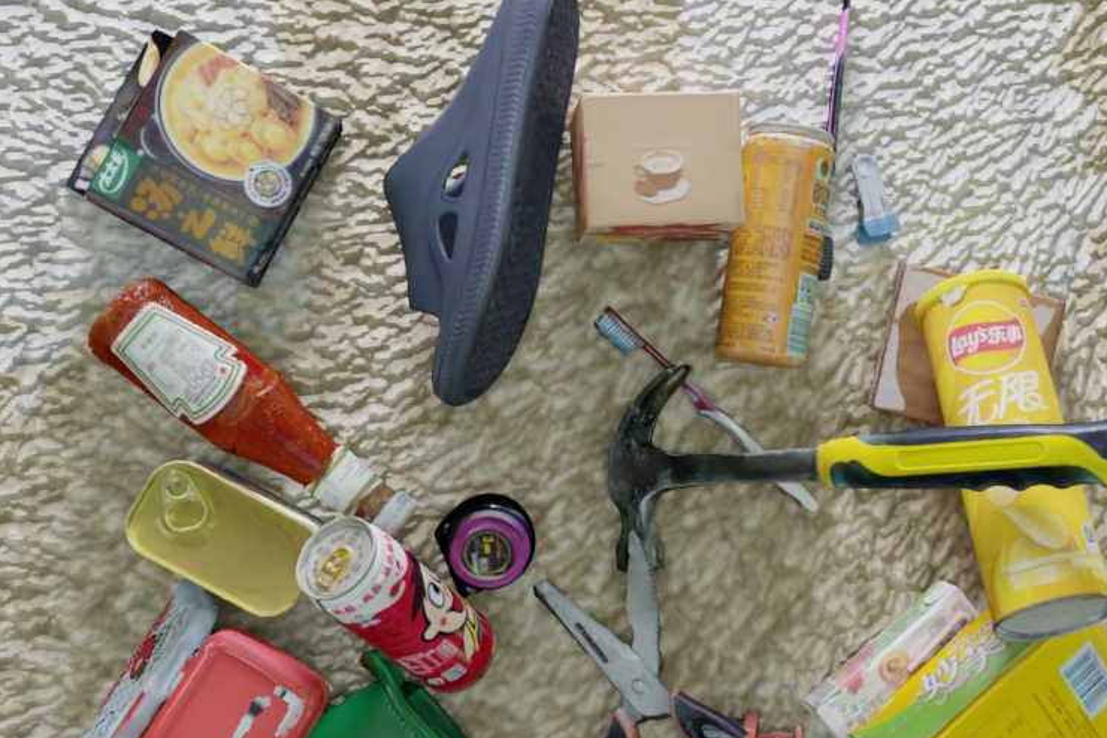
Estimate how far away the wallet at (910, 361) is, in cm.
89.4
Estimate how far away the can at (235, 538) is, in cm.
78.8
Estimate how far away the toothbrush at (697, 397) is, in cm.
86.7
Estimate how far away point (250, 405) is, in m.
0.773
